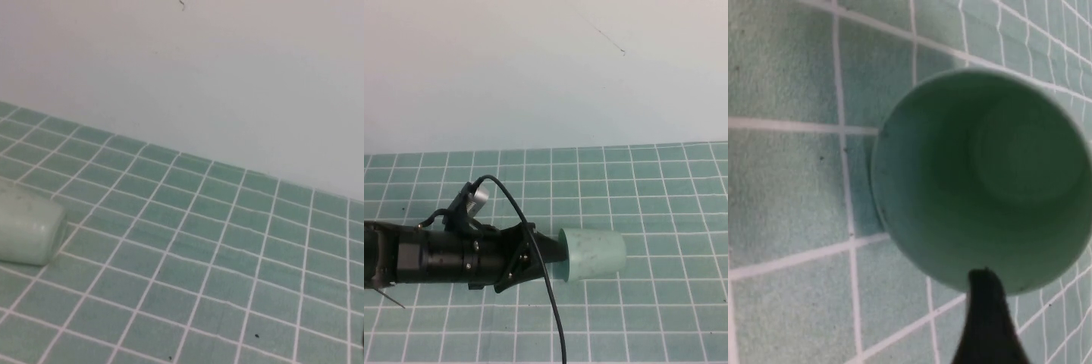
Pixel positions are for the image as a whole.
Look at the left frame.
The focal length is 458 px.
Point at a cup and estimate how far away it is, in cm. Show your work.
Location: (11, 227)
Opposite edges: (12, 262), (23, 188)
Apparent size = √((23 − 12)² + (262 − 188)²) = 75 px
Real size ≈ 7.1 cm
Depth = focal length × real size / apparent size = 458 × 7.1 / 75 = 43.4 cm
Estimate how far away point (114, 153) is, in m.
0.620
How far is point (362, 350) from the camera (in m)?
0.427
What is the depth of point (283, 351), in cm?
40.9
